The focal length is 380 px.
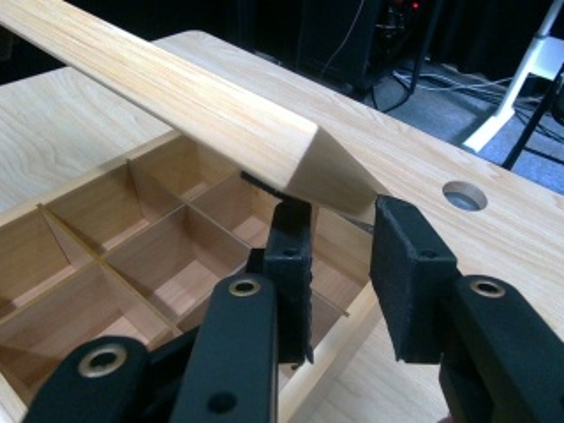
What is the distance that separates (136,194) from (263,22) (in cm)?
164.9

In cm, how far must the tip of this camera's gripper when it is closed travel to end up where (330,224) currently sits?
18.2

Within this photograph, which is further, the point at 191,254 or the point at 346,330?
the point at 191,254

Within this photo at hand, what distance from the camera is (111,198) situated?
1.034 feet

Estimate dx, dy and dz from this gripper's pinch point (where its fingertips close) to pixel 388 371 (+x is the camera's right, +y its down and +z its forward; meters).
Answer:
(0.062, 0.110, 0.162)

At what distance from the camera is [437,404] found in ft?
0.84

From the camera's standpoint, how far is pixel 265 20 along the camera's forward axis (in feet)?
5.70

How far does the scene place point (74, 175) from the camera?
1.327ft

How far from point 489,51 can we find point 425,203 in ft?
6.34

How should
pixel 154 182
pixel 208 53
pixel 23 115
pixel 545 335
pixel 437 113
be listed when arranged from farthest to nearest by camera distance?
pixel 437 113 → pixel 208 53 → pixel 23 115 → pixel 154 182 → pixel 545 335

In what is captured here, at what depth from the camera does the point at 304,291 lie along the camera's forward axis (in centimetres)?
7.6

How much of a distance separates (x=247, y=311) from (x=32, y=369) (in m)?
0.25

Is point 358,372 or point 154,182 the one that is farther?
point 154,182

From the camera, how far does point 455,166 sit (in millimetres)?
453

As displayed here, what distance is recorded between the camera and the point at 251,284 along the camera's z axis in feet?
0.23

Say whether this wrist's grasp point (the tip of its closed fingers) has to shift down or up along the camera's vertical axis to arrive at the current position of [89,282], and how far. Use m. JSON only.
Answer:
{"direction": "down", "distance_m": 0.038}

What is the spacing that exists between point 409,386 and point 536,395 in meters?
0.25

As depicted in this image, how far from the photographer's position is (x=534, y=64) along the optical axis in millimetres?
1523

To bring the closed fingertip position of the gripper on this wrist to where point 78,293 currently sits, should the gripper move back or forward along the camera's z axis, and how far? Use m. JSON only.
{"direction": "forward", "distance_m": 0.130}

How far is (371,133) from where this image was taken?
0.49m

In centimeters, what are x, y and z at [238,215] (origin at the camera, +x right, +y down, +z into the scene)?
(-3.8, 0.4, 34.6)

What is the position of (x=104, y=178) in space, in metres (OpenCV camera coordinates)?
(-0.135, -0.025, 0.300)

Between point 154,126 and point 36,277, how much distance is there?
0.779ft

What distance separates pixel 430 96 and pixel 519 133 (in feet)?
1.48

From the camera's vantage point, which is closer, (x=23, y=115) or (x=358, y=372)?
(x=358, y=372)

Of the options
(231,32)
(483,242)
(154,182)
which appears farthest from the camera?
(231,32)

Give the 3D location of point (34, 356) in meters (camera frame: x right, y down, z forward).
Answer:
(-0.150, 0.088, 0.240)
